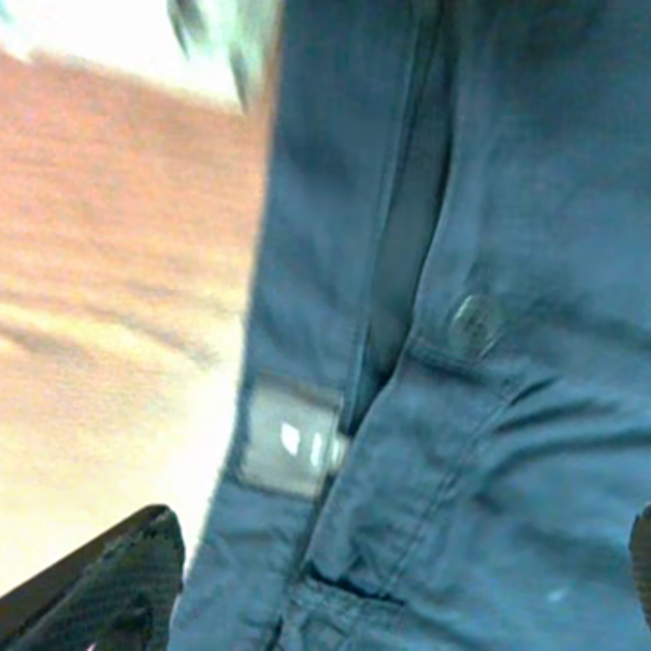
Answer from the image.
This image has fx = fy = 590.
Measured across, the grey sewn-in label comes to 3.6 cm.
Measured from the camera, the garment is 20.1 cm away.
The z-distance from the camera to the grey sewn-in label is 21.4 cm.
